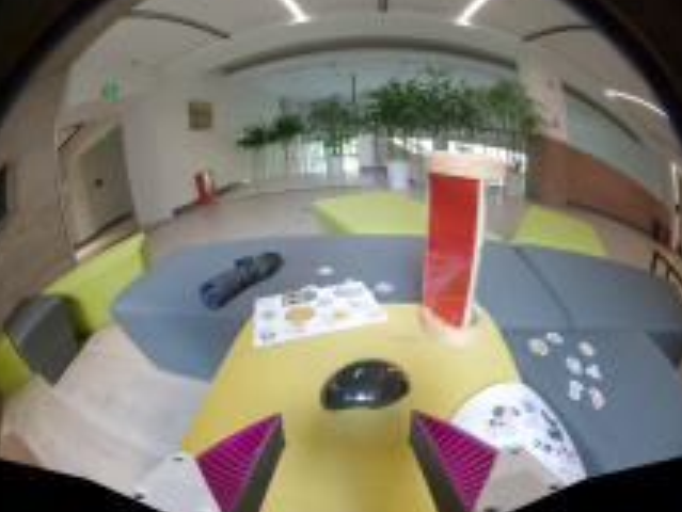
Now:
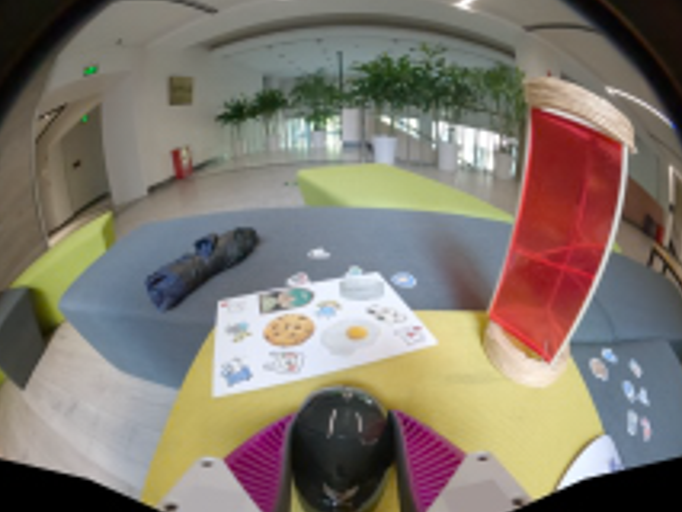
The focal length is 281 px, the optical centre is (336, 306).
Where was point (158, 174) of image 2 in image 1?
[183, 197]
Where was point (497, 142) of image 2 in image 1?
[505, 160]
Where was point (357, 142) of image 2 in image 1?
[372, 166]
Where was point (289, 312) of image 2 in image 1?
[301, 305]
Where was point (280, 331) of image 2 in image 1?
[294, 314]
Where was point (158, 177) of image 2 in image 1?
[183, 200]
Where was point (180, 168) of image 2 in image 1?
[204, 191]
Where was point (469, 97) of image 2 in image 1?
[475, 117]
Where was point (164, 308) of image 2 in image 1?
[214, 307]
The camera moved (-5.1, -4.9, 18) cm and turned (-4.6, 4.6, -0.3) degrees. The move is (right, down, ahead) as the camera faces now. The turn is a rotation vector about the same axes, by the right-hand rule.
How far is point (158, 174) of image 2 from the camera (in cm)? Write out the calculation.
Match in image 1: (183, 197)
Lens distortion: too large to triangulate
Depth by eye ≈ 355.9 cm
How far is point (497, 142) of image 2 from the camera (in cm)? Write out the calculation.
Match in image 1: (505, 160)
Lens distortion: too large to triangulate
Depth by eye ≈ 332.9 cm
